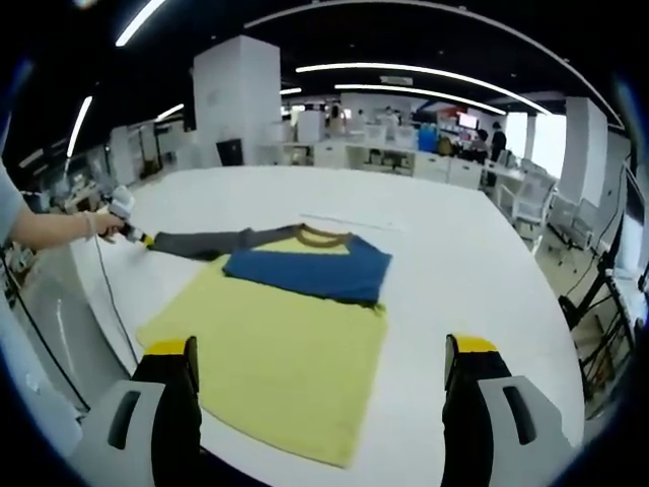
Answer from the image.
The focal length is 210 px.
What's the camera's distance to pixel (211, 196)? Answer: 83.2 centimetres
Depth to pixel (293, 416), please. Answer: 18.4 centimetres
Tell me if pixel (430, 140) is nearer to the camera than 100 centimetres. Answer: No
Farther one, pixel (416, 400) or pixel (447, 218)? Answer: Pixel (447, 218)
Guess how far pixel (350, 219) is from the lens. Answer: 59.4 centimetres
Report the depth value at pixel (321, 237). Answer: 50.3 centimetres
